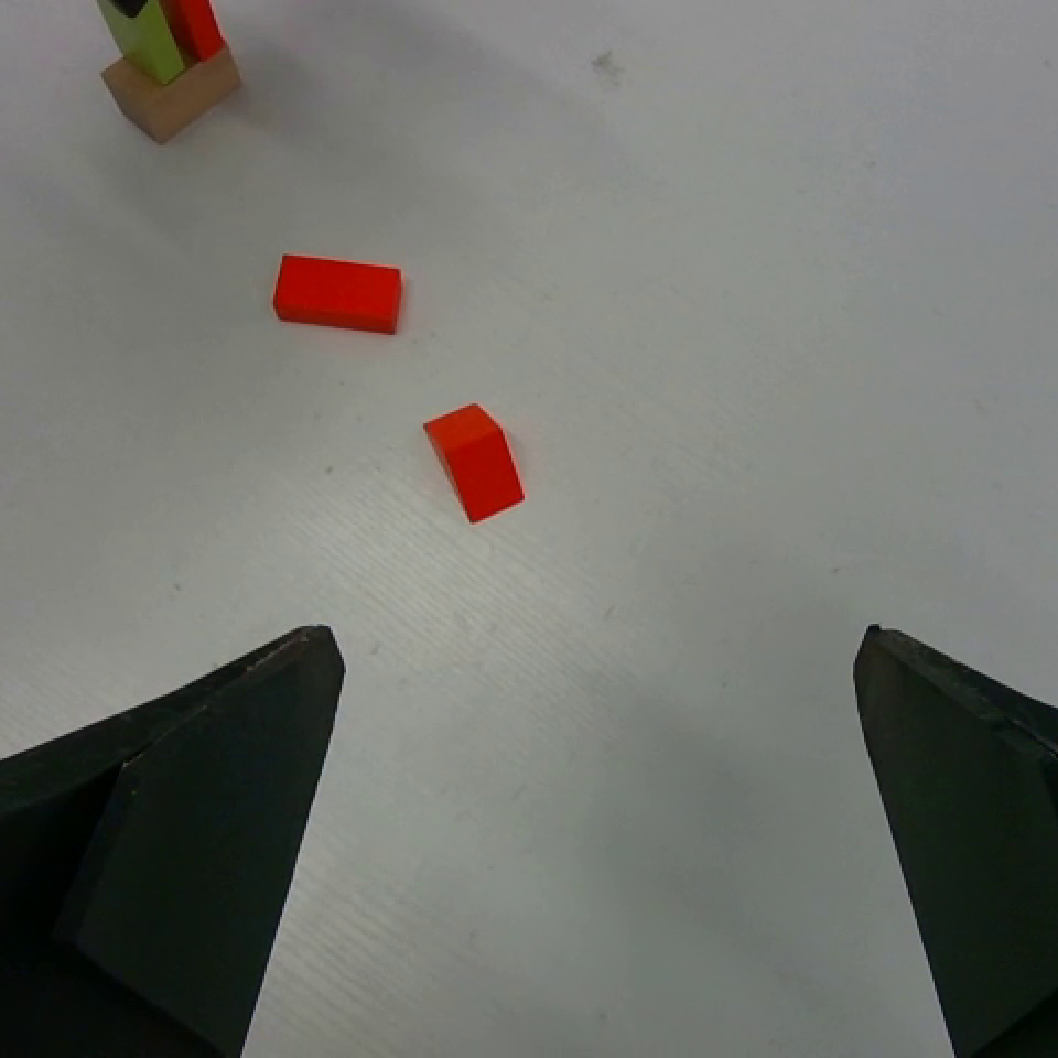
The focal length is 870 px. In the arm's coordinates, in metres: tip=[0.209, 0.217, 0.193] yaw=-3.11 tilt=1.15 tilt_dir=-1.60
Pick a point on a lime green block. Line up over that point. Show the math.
Lime green block: pixel (146, 42)
Spot straight below the gripper: (538, 726)
Error right in the picture ≈ -0.165 m
Error up in the picture ≈ 0.265 m
Picture right, in the arm's axes = (cos(yaw), sin(yaw)) = (cos(-3.11), sin(-3.11)) = (-1.000, -0.032)
Picture up, in the arm's axes = (-sin(yaw), cos(yaw)) = (0.032, -1.000)
Move = error right * picture right + error up * picture up = -0.165 * (-1.000, -0.032) + 0.265 * (0.032, -1.000) = (0.173, -0.260) m
New position = tip + move = (0.209, 0.217) + (0.173, -0.260) = (0.382, -0.043) m
Length of the move = sqrt(0.173^2 + (-0.260)^2) = 0.312 m
Lined up before moving (within 0.02 m)? 0.312 >= 0.02, so no
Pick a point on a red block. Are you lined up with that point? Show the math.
Red block: pixel (470, 441)
Spot straight below the gripper: (538, 726)
Error right in the picture ≈ -0.029 m
Error up in the picture ≈ 0.106 m
Picture right, in the arm's axes = (cos(yaw), sin(yaw)) = (cos(-3.11), sin(-3.11)) = (-1.000, -0.032)
Picture up, in the arm's axes = (-sin(yaw), cos(yaw)) = (0.032, -1.000)
Move = error right * picture right + error up * picture up = -0.029 * (-1.000, -0.032) + 0.106 * (0.032, -1.000) = (0.032, -0.105) m
New position = tip + move = (0.209, 0.217) + (0.032, -0.105) = (0.241, 0.112) m
Length of the move = sqrt(0.032^2 + (-0.105)^2) = 0.110 m
Lined up (within 0.02 m)? 0.110 >= 0.02, so no
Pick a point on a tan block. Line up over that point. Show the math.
Tan block: pixel (162, 109)
Spot straight below the gripper: (538, 726)
Error right in the picture ≈ -0.168 m
Error up in the picture ≈ 0.258 m
Picture right, in the arm's axes = (cos(yaw), sin(yaw)) = (cos(-3.11), sin(-3.11)) = (-1.000, -0.032)
Picture up, in the arm's axes = (-sin(yaw), cos(yaw)) = (0.032, -1.000)
Move = error right * picture right + error up * picture up = -0.168 * (-1.000, -0.032) + 0.258 * (0.032, -1.000) = (0.176, -0.253) m
New position = tip + move = (0.209, 0.217) + (0.176, -0.253) = (0.385, -0.036) m
Length of the move = sqrt(0.176^2 + (-0.253)^2) = 0.308 m
Lined up before moving (within 0.02 m)? 0.308 >= 0.02, so no
